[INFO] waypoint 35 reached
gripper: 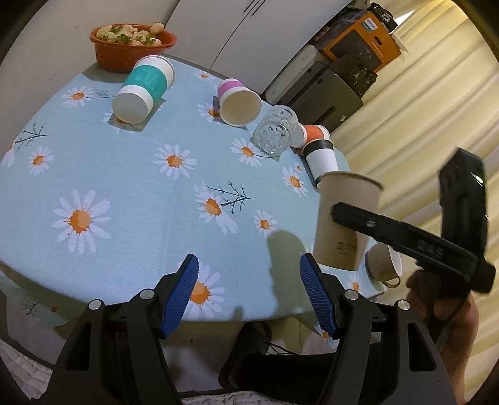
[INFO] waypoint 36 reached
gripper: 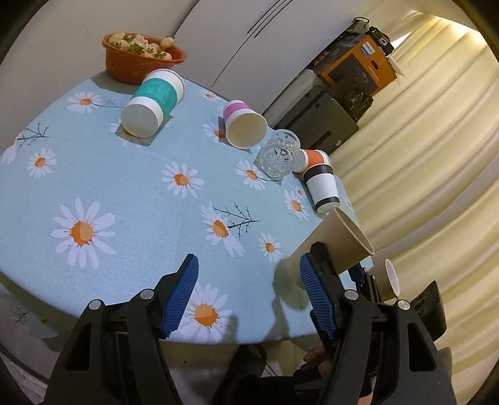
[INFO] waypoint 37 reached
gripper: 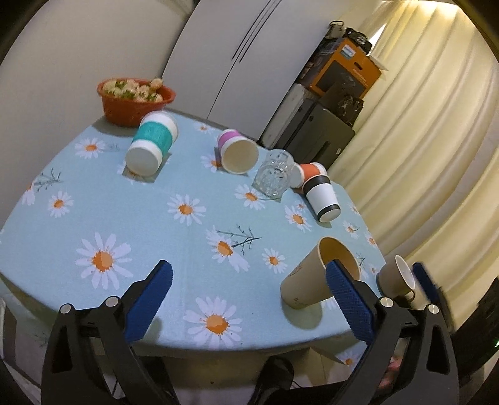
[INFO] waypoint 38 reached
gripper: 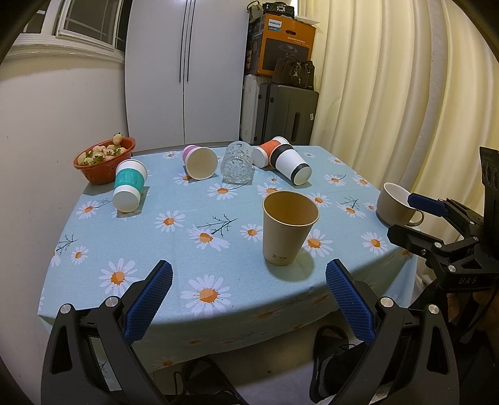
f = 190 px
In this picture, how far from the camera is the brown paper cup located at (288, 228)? roughly 8.1 in
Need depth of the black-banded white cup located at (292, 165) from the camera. roughly 16.7 in
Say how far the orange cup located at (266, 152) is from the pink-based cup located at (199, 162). roughly 6.6 in
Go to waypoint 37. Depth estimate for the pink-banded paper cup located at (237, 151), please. roughly 13.7 in
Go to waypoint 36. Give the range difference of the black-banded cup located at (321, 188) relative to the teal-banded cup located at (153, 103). roughly 7.9 in
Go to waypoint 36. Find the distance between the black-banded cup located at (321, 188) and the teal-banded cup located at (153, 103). roughly 13.4 in
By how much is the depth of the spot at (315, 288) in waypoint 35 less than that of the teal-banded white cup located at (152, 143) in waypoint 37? 5.5 in
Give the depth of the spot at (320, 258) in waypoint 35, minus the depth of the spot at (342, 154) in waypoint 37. -42.7 in
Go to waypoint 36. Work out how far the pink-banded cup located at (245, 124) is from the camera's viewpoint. roughly 12.1 in
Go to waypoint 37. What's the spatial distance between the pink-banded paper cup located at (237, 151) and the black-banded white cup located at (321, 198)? roughly 8.0 in
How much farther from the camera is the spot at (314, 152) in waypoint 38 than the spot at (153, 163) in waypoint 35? 17.5 in
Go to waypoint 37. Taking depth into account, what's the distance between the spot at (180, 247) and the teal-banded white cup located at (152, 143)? roughly 5.8 in
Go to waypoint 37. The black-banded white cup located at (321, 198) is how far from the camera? roughly 15.8 in
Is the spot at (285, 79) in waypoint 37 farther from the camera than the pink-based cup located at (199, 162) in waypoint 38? yes
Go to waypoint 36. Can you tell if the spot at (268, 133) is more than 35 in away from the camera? no
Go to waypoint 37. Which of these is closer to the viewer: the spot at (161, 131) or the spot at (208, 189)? the spot at (161, 131)
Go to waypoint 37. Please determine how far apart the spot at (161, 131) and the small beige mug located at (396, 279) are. roughly 20.7 in
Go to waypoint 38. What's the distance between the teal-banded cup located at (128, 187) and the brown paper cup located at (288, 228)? roughly 11.0 in
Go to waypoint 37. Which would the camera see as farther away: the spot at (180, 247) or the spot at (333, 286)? the spot at (180, 247)
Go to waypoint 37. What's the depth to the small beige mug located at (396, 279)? roughly 12.1 in
